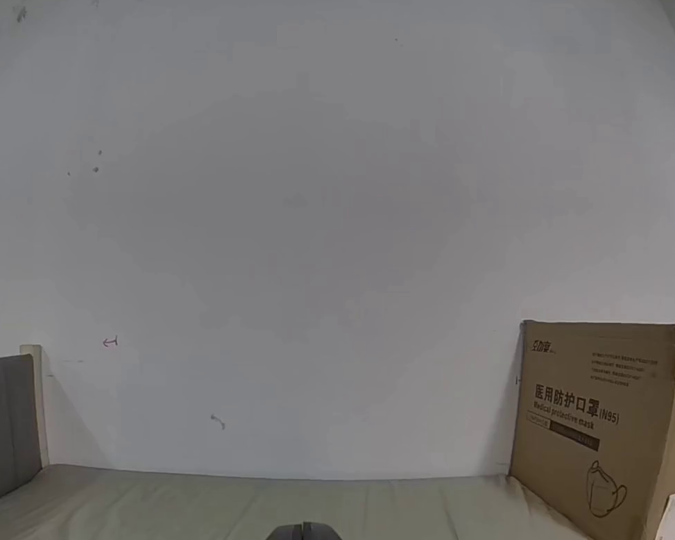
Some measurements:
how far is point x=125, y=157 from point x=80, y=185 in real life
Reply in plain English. The distance from point x=80, y=185 to point x=125, y=157 is 16.9 cm.
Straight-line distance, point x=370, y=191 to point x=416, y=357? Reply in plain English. Point x=416, y=357 lies at a distance from point x=370, y=191 of about 50.8 cm.
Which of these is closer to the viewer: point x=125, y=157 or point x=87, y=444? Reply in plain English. Of point x=125, y=157 and point x=87, y=444, nearest the camera position is point x=87, y=444.
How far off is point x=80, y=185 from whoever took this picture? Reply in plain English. The estimated depth of point x=80, y=185 from the camera is 107.7 cm.
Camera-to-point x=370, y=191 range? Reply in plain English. Measured from the camera, point x=370, y=191 is 118.1 cm away.
